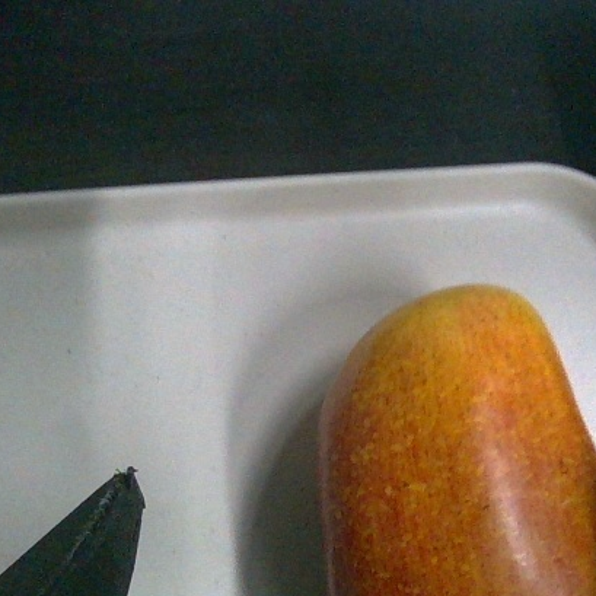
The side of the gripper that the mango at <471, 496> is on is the right.
